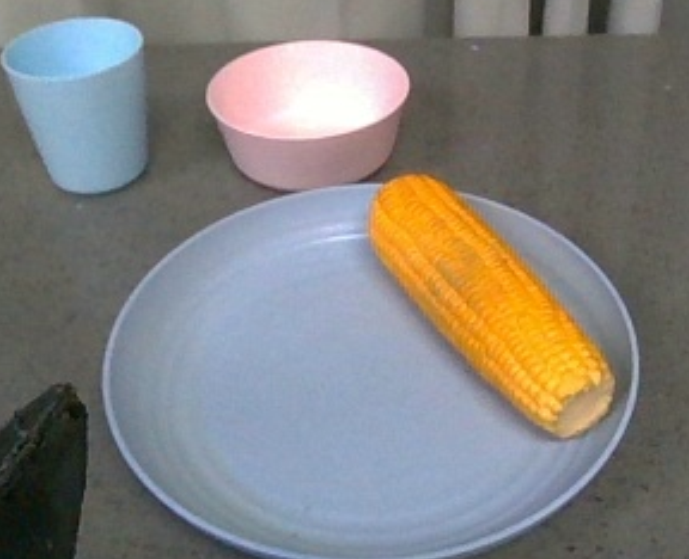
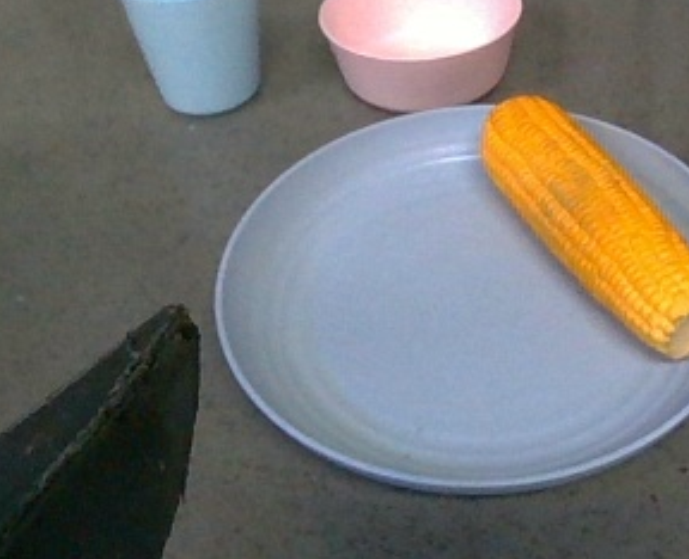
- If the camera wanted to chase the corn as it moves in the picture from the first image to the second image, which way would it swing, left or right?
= right
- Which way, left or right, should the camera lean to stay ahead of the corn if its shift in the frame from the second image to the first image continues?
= left
